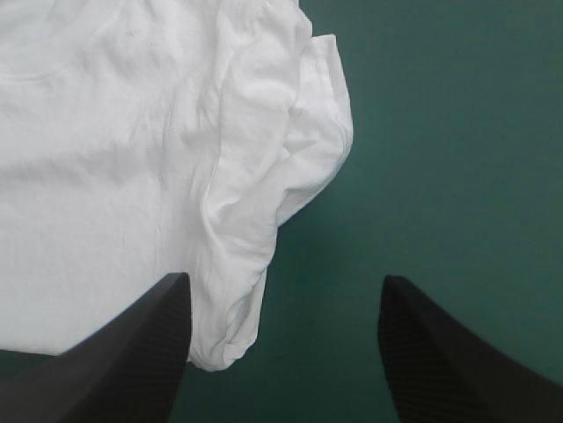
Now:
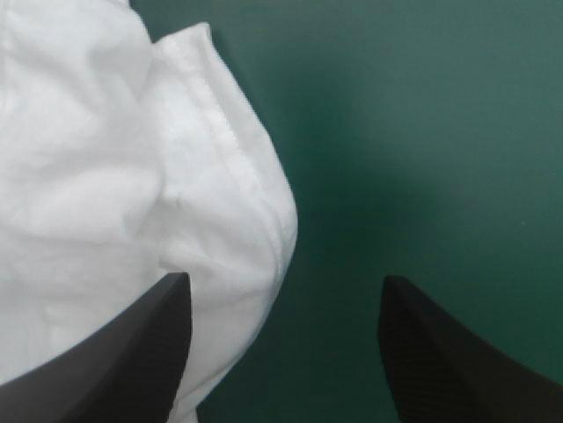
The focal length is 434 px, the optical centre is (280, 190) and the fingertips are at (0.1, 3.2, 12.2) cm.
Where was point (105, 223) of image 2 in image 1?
[274, 101]
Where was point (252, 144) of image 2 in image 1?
[339, 96]
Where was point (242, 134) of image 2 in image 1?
[336, 90]
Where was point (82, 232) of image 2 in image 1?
[263, 102]
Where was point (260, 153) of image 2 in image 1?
[342, 102]
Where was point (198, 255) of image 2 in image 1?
[304, 139]
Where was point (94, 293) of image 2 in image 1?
[255, 137]
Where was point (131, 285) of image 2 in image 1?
[278, 135]
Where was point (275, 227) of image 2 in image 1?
[345, 133]
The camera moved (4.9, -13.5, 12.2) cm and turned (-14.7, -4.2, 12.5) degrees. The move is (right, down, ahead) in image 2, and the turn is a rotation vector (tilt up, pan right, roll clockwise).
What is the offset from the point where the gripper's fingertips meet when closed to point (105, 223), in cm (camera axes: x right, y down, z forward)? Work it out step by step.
Match in image 1: (274, 101)
Lens distortion: small
With the camera's turn undone = (274, 101) rotated by (14.7, 4.2, -12.5) degrees = (273, -23)
Parallax in y = -23 - 223 = -246 px
Pixels from centre = -23 - 190 = -213 px
Depth = (focal length * move down - pixels from centre * move ahead) / parallax = (434 * (-13.5) - (-213) * 12.2) / (-246) = (-5859 - (-2598.6)) / (-246) = -3260.4 / (-246) = 13.3 cm
Right of the camera = (x - centre x) * depth / focal length = (105 - 280) * 13.3 / 434 = -5.4 cm
Down from the camera = (y - centre y) * depth / focal length = (223 - 190) * 13.3 / 434 = 1.0 cm
From the fingertips = (right, down, depth) - fingertips = (-5.4, 1.0, 13.3) - (0.1, 3.2, 12.2) = (-5.5, -2.2, 1.1) cm
Between the fingers? no
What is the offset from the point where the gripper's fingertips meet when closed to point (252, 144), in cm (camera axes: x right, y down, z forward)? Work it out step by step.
Match in image 1: (339, 96)
Lens distortion: small
With the camera's turn undone = (339, 96) rotated by (14.7, 4.2, -12.5) degrees = (342, -48)
Parallax in y = -48 - 144 = -192 px
Pixels from centre = -48 - 190 = -238 px
Depth = (focal length * move down - pixels from centre * move ahead) / parallax = (434 * (-13.5) - (-238) * 12.2) / (-192) = (-5859 - (-2903.6)) / (-192) = -2955.4 / (-192) = 15.4 cm
Right of the camera = (x - centre x) * depth / focal length = (252 - 280) * 15.4 / 434 = -1.0 cm
Down from the camera = (y - centre y) * depth / focal length = (144 - 190) * 15.4 / 434 = -1.6 cm
From the fingertips = (right, down, depth) - fingertips = (-1.0, -1.6, 15.4) - (0.1, 3.2, 12.2) = (-1.1, -4.8, 3.2) cm
Between the fingers? no
